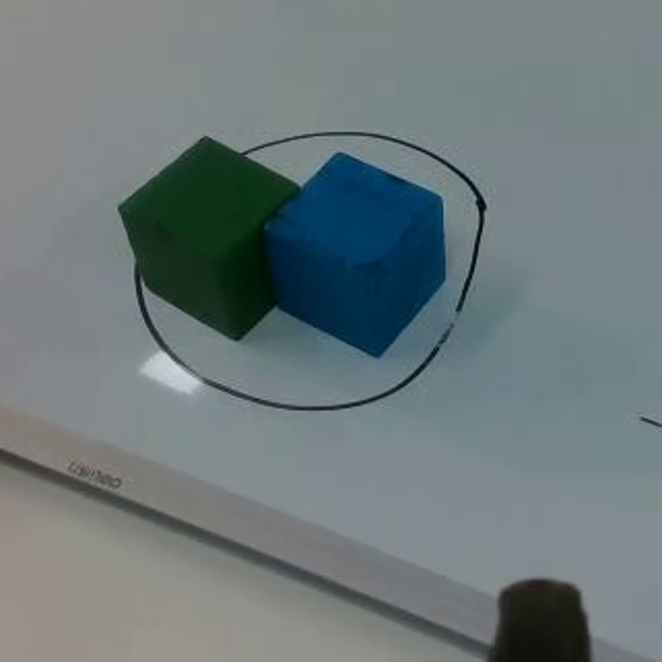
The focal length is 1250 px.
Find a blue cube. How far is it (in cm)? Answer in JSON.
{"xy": [353, 248], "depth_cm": 45.5}
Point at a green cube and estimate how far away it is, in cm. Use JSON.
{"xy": [194, 223], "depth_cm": 46.8}
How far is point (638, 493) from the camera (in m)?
0.445
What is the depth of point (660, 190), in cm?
54.7
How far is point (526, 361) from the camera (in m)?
0.485
